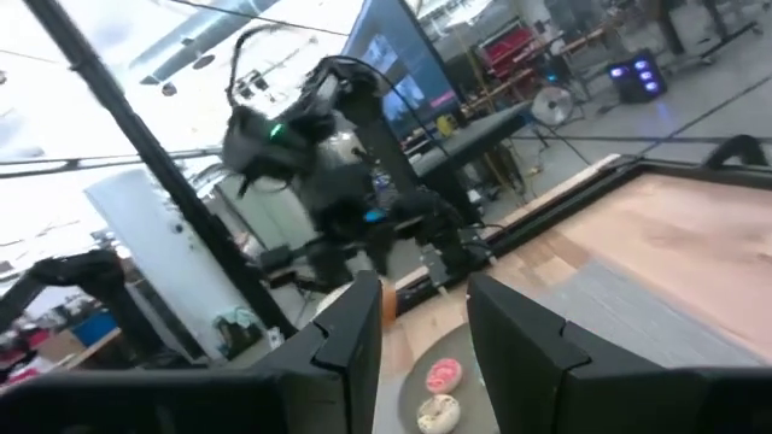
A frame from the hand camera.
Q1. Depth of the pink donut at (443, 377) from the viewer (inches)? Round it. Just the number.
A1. 19

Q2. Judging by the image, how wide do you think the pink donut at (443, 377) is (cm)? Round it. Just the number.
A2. 4

